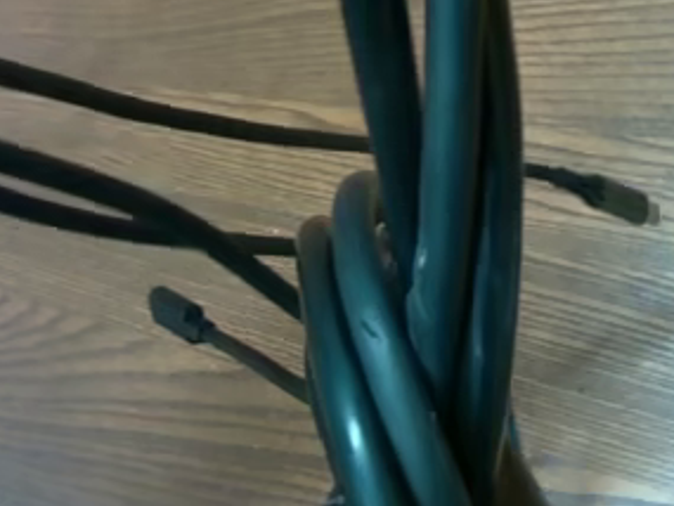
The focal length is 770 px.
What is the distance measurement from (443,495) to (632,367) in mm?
300

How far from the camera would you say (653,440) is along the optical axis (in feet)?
1.070

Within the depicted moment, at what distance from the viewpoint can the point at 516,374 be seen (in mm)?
367

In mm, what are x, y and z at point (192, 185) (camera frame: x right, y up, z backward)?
(-91, 45, -518)

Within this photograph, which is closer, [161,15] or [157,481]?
[157,481]

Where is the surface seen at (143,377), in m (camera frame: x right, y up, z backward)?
(-0.112, -0.073, -0.487)

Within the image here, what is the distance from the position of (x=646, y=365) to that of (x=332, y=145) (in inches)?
8.95

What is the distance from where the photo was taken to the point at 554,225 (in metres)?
0.380

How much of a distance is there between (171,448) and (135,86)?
26.5cm

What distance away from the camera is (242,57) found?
534 millimetres

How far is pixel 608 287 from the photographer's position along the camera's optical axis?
0.356 m

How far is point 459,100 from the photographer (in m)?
0.066

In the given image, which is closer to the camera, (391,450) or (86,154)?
(391,450)

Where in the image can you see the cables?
[424, 128]

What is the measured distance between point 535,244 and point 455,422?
0.321 meters

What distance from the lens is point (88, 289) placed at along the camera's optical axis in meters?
0.535

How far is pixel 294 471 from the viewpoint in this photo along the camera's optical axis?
0.414 meters

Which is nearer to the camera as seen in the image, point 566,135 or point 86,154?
point 566,135
